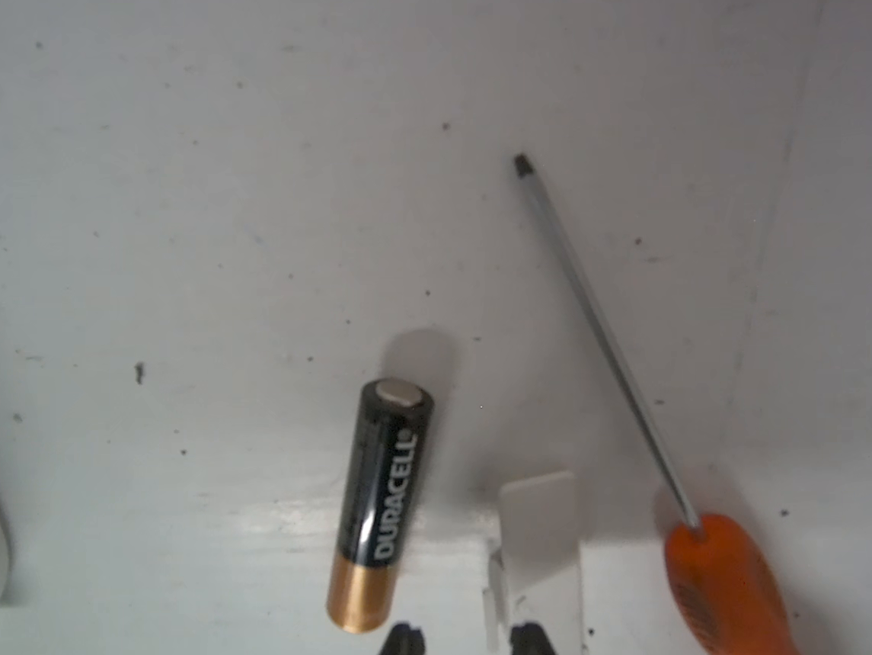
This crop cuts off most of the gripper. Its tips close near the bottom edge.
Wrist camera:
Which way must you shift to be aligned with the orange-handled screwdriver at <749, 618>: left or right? right
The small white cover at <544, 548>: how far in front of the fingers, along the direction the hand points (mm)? 23 mm
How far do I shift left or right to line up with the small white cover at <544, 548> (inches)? 0.8 in to the right
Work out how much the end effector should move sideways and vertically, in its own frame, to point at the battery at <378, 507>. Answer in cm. 1.5 cm to the left and 2.1 cm up
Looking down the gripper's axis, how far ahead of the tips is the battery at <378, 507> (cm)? 1.3 cm
